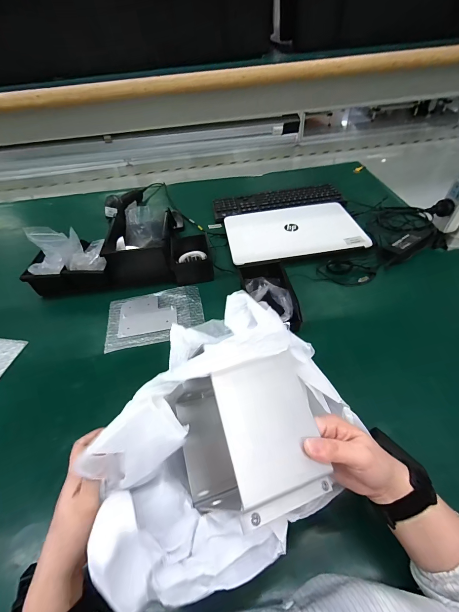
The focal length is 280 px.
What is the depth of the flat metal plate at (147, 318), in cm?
66.5
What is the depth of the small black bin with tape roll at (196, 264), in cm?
73.5
